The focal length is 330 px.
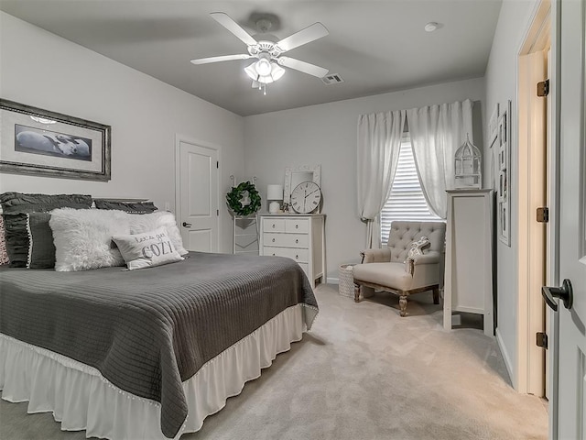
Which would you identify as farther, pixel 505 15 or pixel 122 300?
pixel 505 15

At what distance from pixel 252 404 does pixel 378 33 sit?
3.01m

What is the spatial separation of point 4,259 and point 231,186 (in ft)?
10.1

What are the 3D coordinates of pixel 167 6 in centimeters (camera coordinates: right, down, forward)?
(-96, -162, 247)

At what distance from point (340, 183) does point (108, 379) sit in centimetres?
379

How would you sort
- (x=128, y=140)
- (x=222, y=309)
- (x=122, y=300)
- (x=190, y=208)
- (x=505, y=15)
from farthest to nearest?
(x=190, y=208)
(x=128, y=140)
(x=505, y=15)
(x=222, y=309)
(x=122, y=300)

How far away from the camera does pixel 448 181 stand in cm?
387

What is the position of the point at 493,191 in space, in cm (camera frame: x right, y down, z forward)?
(179, -26, 289)

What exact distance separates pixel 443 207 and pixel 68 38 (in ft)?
13.9

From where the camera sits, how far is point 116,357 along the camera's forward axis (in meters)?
1.41

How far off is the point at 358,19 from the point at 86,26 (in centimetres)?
226

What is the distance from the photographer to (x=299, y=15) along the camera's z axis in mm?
2559

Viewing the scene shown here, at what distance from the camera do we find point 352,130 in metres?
4.57

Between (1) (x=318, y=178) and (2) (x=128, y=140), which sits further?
(1) (x=318, y=178)

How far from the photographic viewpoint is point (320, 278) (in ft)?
15.7

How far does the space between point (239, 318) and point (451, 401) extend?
1.30m

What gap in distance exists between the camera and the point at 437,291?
3.74 m

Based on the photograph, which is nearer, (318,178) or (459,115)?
(459,115)

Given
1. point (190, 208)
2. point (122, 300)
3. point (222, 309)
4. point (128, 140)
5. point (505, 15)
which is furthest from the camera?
point (190, 208)

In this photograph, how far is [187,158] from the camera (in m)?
4.25

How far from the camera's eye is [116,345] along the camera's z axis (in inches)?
55.9

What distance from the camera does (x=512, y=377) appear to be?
2.01 meters

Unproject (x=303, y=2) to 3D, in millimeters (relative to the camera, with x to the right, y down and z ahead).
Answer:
(78, -1609, 2406)
